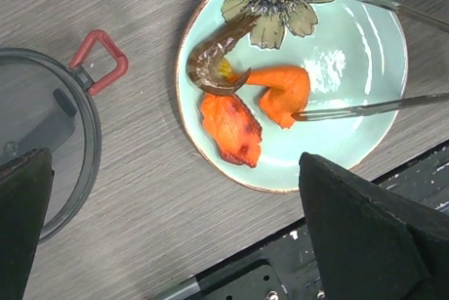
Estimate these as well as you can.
Scanning sideways across the image, starting from which edge, right or left, would the top lid turn up sooner?
A) left
B) right
Answer: A
Does moving the top lid to the image centre require increasing its x-coordinate?
A) no
B) yes
Answer: B
For someone behind the camera facing the same way, is the pale green plate at (x=352, y=59) on their left-hand side?
A) no
B) yes
Answer: A
Swinging the camera to the left, is the pale green plate at (x=352, y=59) lost from view earlier or later than the middle of the current shot?
A) later
B) earlier
Answer: B
